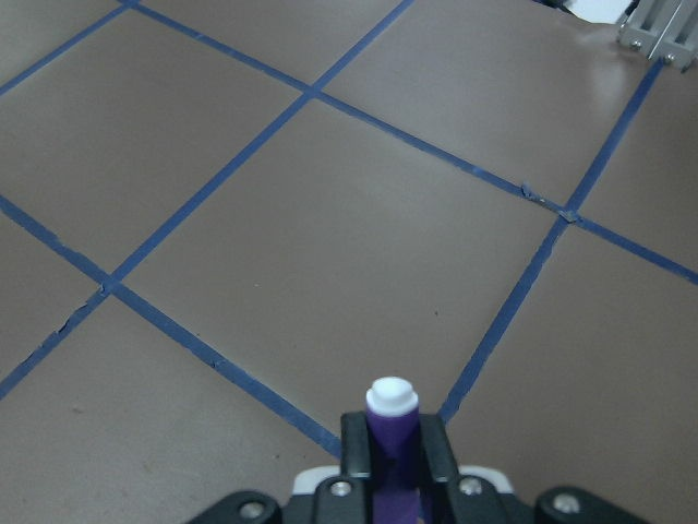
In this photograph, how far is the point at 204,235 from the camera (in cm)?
38.3

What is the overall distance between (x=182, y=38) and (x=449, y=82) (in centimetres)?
26.7

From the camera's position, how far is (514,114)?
444 millimetres

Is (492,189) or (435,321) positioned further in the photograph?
(492,189)

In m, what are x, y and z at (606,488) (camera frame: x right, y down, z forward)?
(0.147, 0.130, 0.292)

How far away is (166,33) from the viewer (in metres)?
0.506

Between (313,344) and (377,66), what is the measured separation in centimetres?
28.3

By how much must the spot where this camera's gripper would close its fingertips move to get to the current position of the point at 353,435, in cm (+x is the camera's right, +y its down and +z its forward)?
(-1.2, -1.2, -2.6)

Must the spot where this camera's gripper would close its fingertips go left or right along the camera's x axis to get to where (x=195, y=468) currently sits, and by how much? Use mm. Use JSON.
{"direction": "left", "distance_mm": 105}

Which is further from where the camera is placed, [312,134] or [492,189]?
[312,134]

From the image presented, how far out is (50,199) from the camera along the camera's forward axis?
403 millimetres

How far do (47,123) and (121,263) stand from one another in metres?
0.174

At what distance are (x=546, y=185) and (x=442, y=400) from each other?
0.198m

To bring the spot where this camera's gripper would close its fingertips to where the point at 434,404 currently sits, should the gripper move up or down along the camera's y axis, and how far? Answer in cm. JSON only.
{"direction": "down", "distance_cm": 3.1}

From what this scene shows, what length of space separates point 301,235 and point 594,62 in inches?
12.96

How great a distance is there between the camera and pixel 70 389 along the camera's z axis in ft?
1.066

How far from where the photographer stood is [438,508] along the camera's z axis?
10.6 cm

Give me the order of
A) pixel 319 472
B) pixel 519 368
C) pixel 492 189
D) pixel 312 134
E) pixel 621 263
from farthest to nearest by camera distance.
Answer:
pixel 312 134 → pixel 492 189 → pixel 621 263 → pixel 519 368 → pixel 319 472

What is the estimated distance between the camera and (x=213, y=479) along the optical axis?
29.7cm

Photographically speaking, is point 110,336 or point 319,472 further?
point 110,336

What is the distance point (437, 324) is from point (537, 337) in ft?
0.217

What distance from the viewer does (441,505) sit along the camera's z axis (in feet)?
0.349

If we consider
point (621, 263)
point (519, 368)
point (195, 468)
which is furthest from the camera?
point (621, 263)

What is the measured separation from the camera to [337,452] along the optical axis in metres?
0.303

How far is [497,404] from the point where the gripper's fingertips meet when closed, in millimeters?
178

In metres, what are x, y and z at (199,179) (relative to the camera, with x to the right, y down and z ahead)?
(-0.124, -0.069, 0.411)

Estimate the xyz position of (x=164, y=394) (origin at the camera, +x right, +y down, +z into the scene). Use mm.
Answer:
(-120, 83, 323)
